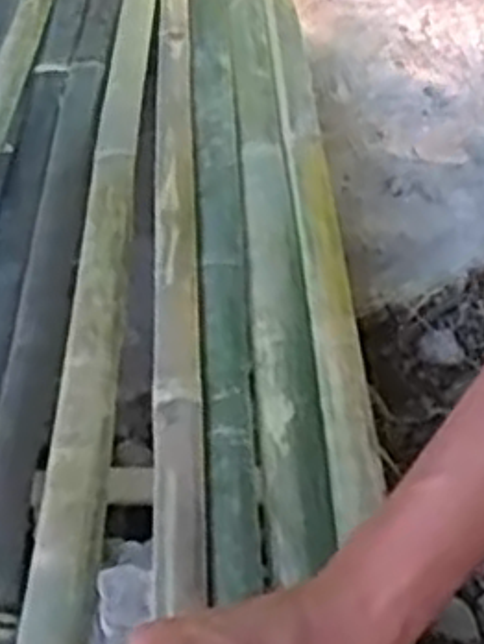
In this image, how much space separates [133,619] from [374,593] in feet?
0.479

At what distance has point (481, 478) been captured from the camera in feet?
1.505

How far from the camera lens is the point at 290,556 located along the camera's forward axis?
588mm

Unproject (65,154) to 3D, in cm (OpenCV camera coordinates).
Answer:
(-13.2, -12.5, 83.5)

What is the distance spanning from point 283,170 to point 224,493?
11.33 inches

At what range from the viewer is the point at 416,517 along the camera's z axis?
464 mm

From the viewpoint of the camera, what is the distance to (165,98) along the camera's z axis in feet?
2.850

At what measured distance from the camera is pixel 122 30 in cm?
96.2

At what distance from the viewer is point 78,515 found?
1.961 feet

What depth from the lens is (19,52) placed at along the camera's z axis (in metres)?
0.923

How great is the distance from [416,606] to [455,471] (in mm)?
54

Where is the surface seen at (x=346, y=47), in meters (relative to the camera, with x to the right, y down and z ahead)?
(0.094, -0.245, 0.991)

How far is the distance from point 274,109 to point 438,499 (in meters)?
0.471

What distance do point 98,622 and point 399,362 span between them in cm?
28.3

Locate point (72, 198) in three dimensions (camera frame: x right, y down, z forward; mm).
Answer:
(-121, -88, 804)

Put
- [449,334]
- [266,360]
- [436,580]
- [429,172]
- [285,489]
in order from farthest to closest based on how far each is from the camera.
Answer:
1. [429,172]
2. [449,334]
3. [266,360]
4. [285,489]
5. [436,580]

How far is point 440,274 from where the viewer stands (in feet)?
2.597

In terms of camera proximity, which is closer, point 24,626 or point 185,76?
point 24,626

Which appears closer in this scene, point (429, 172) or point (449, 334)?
point (449, 334)

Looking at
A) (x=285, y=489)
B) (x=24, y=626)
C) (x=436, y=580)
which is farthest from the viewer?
(x=285, y=489)

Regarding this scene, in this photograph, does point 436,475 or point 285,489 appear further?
point 285,489

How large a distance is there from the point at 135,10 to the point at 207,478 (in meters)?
0.530

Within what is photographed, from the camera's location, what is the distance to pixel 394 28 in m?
1.005
